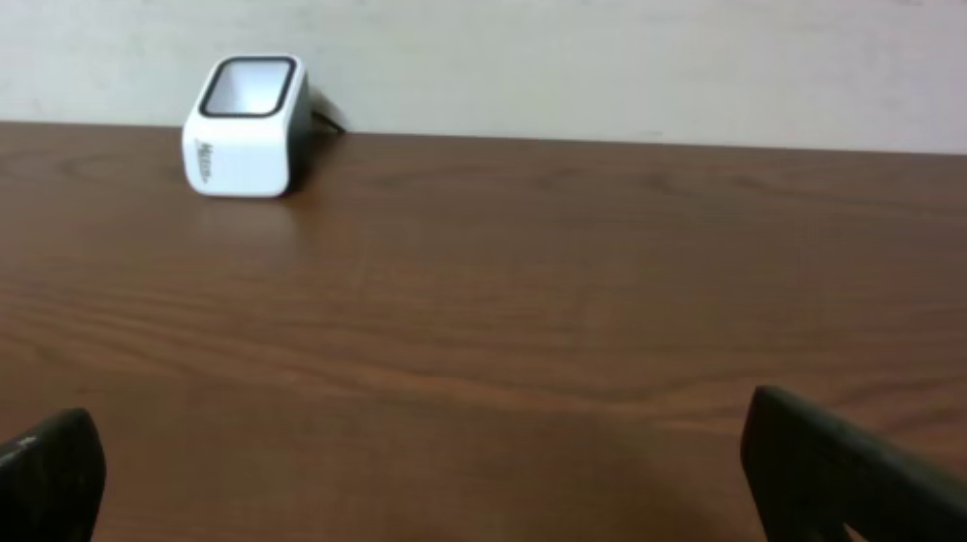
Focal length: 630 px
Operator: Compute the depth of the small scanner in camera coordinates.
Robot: 0.487 m.
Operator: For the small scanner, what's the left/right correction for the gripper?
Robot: Left 0.127 m.
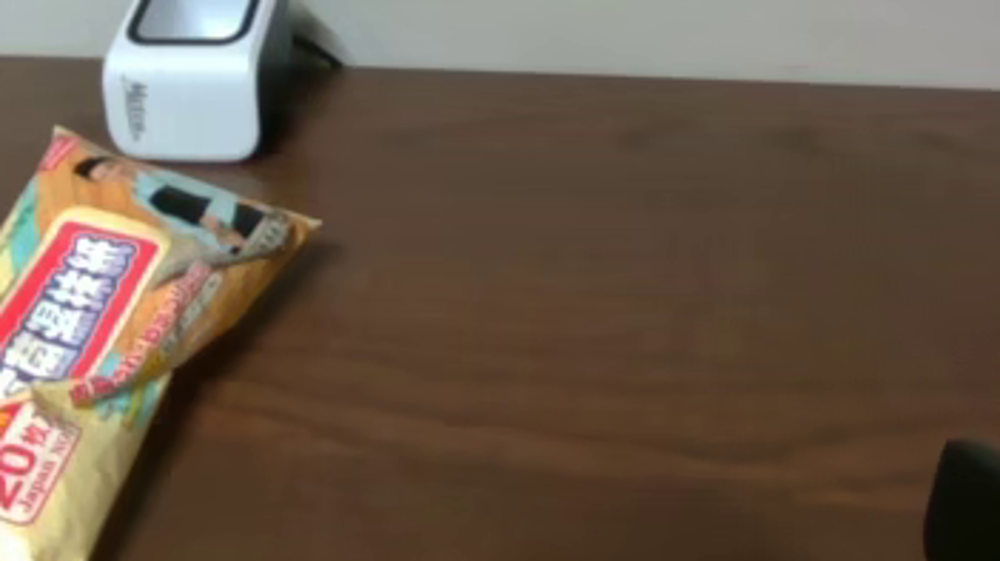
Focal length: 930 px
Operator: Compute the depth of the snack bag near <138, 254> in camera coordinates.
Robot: 0.346 m.
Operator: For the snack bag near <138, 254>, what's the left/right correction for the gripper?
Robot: Left 0.113 m.
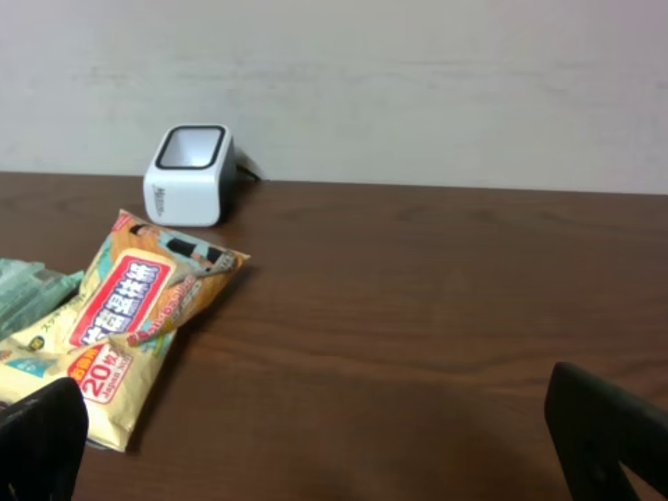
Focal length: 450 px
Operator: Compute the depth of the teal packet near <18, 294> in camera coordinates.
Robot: 0.365 m.
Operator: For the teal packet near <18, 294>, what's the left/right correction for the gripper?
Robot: Left 0.236 m.
